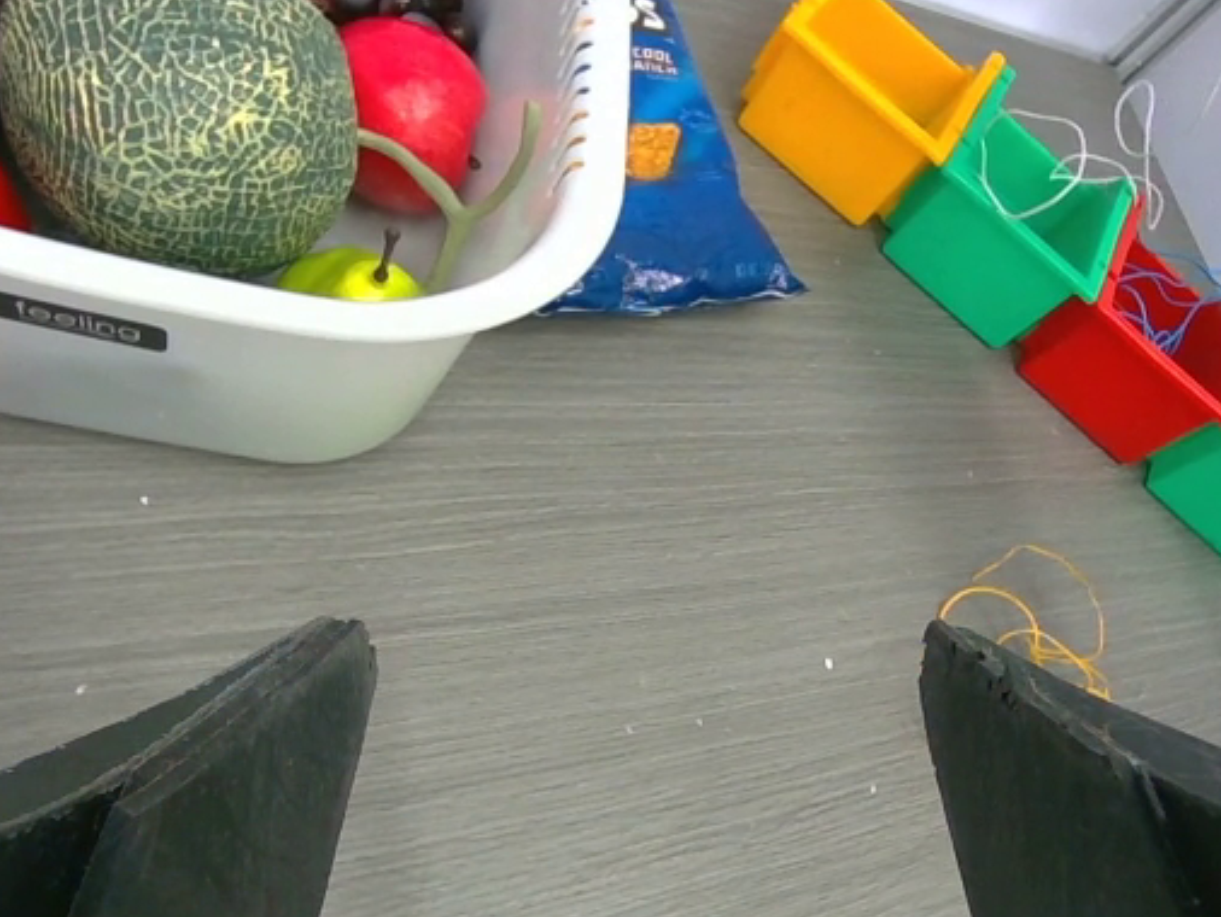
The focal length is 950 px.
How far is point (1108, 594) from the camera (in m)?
0.579
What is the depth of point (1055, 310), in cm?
59.9
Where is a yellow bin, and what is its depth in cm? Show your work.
Location: (860, 102)
Endpoints: (784, 17), (947, 157)
Span in pixels = √((947 − 784)² + (157 − 17)²) = 215 px
Physical span ≈ 12.0 cm
Depth = focal length × physical span ÷ span in pixels = 950 × 12.0 ÷ 215 = 53.0 cm
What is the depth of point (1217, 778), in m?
0.083
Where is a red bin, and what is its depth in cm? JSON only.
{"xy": [1137, 396], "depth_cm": 58.6}
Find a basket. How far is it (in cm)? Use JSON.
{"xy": [18, 324], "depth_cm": 26.9}
